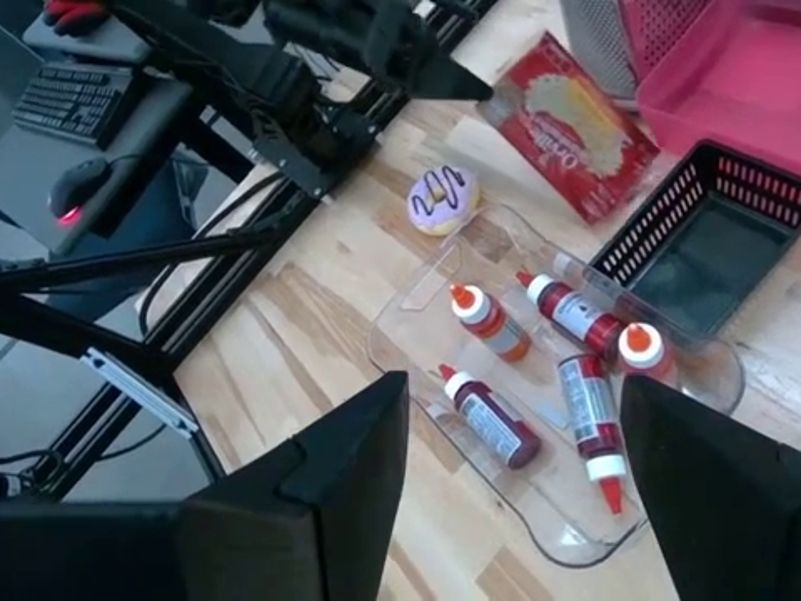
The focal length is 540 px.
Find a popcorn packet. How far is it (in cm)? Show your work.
Location: (574, 136)
Endpoints: (510, 69), (635, 194)
Apparent size = √((635 − 510)² + (194 − 69)²) = 177 px
Actual size ≈ 16.4 cm
Depth = focal length × actual size ÷ apparent size = 540 × 16.4 ÷ 177 = 50.0 cm
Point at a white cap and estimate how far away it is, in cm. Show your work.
Location: (644, 359)
Endpoints: (618, 345), (663, 345)
Apparent size = 663 − 618 = 45 px
Actual size ≈ 2.8 cm
Depth = focal length × actual size ÷ apparent size = 540 × 2.8 ÷ 45 = 33.6 cm
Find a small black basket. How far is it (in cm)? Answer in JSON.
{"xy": [720, 222], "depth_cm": 46.6}
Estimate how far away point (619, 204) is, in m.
0.518
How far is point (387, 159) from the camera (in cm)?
70.2
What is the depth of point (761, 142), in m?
0.479
